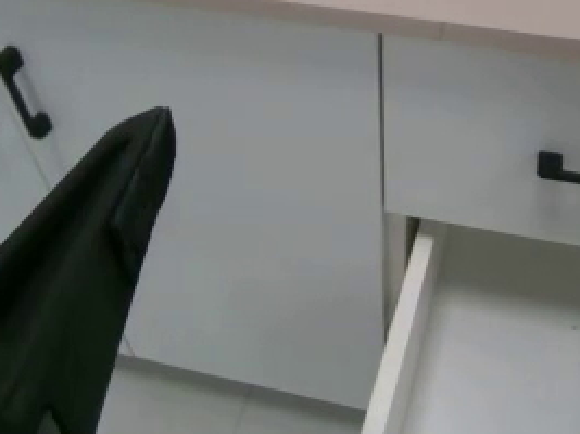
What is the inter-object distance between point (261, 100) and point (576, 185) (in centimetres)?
28.3

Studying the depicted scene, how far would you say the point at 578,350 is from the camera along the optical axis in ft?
2.45

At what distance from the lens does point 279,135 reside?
0.65 meters

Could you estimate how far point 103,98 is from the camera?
686mm

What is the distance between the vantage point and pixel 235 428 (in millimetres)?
1096

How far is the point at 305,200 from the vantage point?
70.3 cm

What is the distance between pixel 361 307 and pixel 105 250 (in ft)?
2.33

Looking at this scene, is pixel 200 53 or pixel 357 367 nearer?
pixel 200 53

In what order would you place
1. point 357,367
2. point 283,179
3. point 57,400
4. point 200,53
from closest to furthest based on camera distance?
point 57,400 → point 200,53 → point 283,179 → point 357,367

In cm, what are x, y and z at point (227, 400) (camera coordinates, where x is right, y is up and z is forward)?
(-8.9, -28.0, 112.1)

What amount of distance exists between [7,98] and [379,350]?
0.49 meters

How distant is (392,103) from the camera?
0.58 m

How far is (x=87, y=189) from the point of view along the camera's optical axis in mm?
111

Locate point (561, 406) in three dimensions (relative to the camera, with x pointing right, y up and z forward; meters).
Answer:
(0.285, -0.200, 0.714)

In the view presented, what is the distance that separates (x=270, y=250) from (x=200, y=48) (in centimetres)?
25.8

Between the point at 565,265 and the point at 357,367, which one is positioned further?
the point at 357,367

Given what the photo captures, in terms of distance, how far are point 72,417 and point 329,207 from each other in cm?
60.5

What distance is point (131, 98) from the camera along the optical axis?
2.208 feet

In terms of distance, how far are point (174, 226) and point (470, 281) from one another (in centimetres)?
34.2

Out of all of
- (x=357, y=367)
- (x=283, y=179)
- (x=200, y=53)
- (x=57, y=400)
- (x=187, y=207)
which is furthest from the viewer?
(x=357, y=367)

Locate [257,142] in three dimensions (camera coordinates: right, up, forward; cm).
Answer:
(-2.7, 6.9, 66.2)

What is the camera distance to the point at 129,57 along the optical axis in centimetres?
63.6

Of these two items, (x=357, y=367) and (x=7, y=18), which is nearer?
(x=7, y=18)
